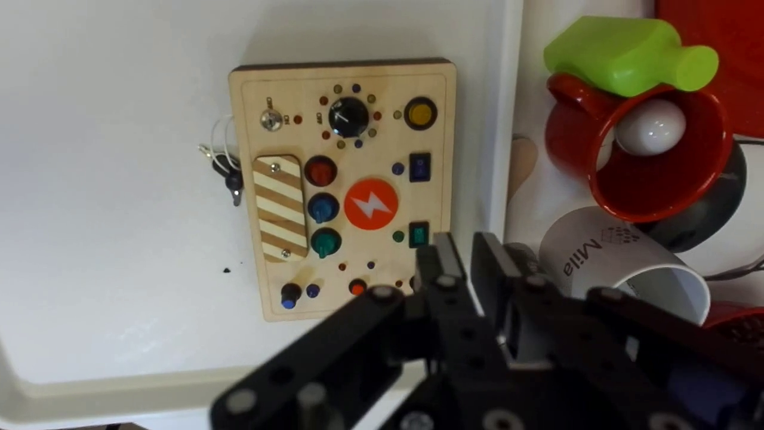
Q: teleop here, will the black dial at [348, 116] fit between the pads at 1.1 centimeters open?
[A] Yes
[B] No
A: [B] No
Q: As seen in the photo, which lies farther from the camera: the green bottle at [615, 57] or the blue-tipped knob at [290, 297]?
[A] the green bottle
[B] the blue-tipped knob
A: [B] the blue-tipped knob
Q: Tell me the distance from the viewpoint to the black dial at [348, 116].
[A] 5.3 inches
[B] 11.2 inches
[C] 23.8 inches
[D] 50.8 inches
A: [B] 11.2 inches
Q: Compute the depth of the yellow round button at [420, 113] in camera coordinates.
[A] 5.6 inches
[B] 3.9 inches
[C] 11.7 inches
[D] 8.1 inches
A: [C] 11.7 inches
